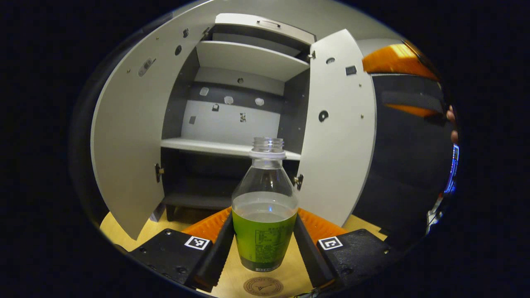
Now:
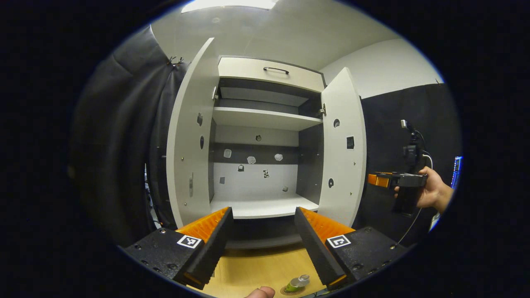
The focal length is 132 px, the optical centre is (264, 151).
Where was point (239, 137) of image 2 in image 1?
[221, 78]
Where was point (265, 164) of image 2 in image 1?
[243, 107]
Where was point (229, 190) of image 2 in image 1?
[198, 131]
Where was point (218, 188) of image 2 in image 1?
[186, 128]
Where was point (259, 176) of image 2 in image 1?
[235, 119]
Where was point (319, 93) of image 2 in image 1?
[308, 45]
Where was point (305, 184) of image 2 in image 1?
[287, 137]
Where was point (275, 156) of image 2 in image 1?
[256, 100]
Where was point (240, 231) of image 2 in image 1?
[202, 184]
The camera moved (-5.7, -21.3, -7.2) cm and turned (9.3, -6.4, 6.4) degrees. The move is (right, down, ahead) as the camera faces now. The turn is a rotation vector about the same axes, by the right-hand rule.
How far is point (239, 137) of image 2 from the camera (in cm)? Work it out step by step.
In image 1: (221, 78)
Lens distortion: too large to triangulate
Depth ≈ 70.0 cm
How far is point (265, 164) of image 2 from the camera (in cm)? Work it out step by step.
In image 1: (243, 107)
Lens distortion: too large to triangulate
Depth ≈ 72.1 cm
